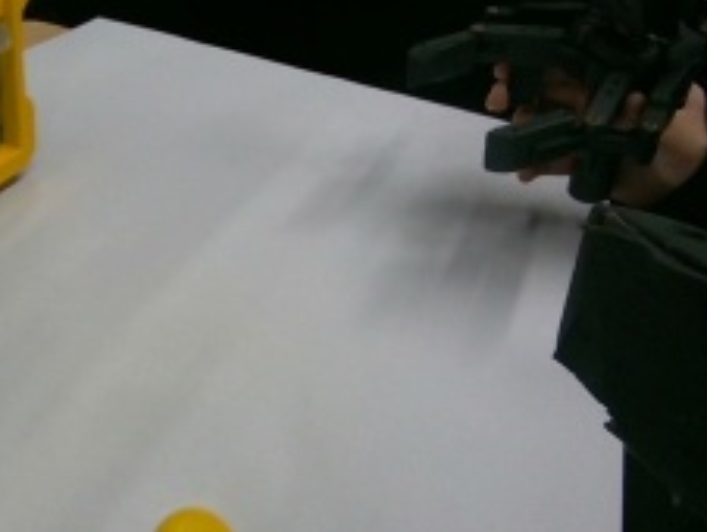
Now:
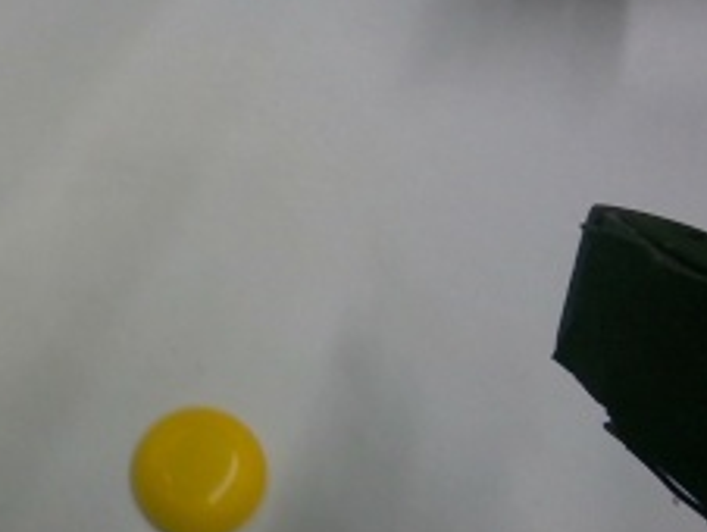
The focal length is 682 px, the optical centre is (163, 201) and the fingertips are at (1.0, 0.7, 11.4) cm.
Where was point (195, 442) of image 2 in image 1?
[195, 528]
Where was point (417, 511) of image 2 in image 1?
out of view
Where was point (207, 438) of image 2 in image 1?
[202, 527]
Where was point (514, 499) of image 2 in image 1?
out of view
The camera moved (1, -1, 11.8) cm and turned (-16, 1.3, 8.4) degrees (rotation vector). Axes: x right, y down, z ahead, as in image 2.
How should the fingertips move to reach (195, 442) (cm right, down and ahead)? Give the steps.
Match in image 1: (195, 528)
Lens distortion: small
With the camera's turn undone = (195, 528) rotated by (16, -1.3, -8.4) degrees = (208, 311)
Parallax in y = 311 - 442 = -131 px
Pixels from centre = 311 - 201 = 110 px
Depth = (focal length * move down - pixels from centre * move ahead) / parallax = (682 * (-1) - 110 * 11.8) / (-131) = (-682 - 1298) / (-131) = -1980 / (-131) = 15.1 cm
Right of the camera = (x - centre x) * depth / focal length = (195 - 163) * 15.1 / 682 = 0.7 cm
Down from the camera = (y - centre y) * depth / focal length = (442 - 201) * 15.1 / 682 = 5.3 cm
From the fingertips = (right, down, depth) - fingertips = (0.7, 5.3, 15.1) - (1.0, 0.7, 11.4) = (-0.3, 4.6, 3.7) cm
Between the fingers? no
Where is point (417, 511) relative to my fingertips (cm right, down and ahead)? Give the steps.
Match in image 1: out of view, so can't triangulate
Depth by eye ≈ 14.5 cm
Right of the camera = (x - centre x) * depth / focal length = (417 - 163) * 14.5 / 682 = 5.4 cm
Down from the camera = (y - centre y) * depth / focal length = (511 - 201) * 14.5 / 682 = 6.6 cm
From the fingertips = (right, down, depth) - fingertips = (5.4, 6.6, 14.5) - (1.0, 0.7, 11.4) = (4.4, 5.9, 3.1) cm
Between the fingers? no
